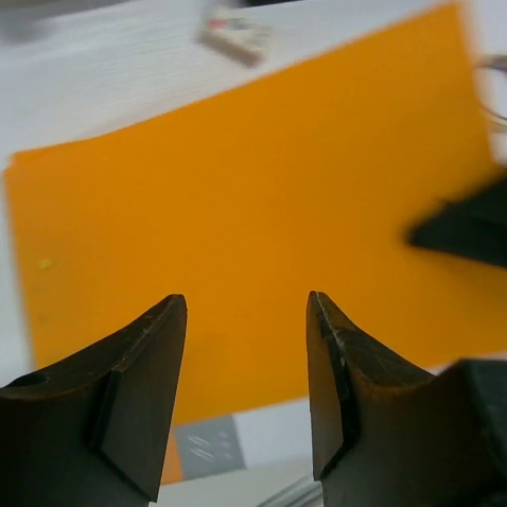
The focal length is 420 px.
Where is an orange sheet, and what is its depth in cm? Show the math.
Position in the image: (280, 188)
Endpoints: (21, 282), (496, 173)
Size in the image = sqrt((496 - 21)^2 + (282 - 173)^2) = 487 px
Physical size ≈ 31.0 cm
Distance from the camera = focal length * physical size / size in the image = 420 * 31.0 / 487 = 26.7 cm
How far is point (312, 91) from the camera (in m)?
0.245
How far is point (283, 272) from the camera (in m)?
0.261
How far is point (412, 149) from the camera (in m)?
0.233
